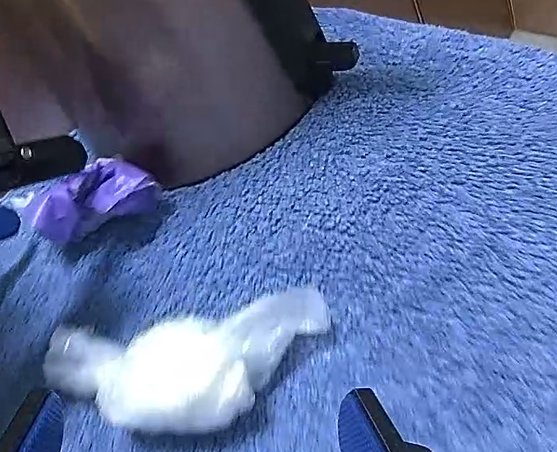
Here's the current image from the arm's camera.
Input: From where this photo was taken, how far away is the spot at pixel (162, 86)? Use metres. Return JSON.
Output: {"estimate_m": 0.211}
Input: From where this photo was taken, how far away is the spot at pixel (219, 398)? Use metres. Return JSON.
Output: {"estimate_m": 0.131}
Input: From where this photo was taken, how far away is the spot at pixel (482, 420)? Use metres. Return JSON.
Output: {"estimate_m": 0.119}
